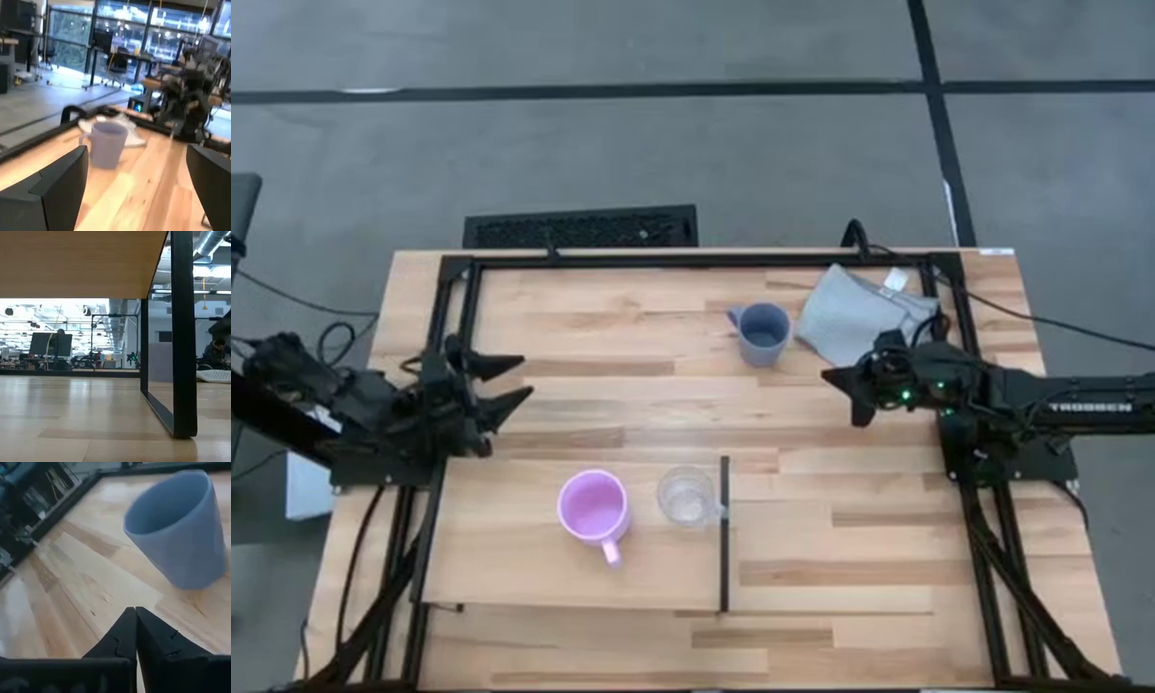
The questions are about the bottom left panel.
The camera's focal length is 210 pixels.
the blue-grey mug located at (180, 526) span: 122 mm
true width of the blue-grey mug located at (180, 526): 75 mm
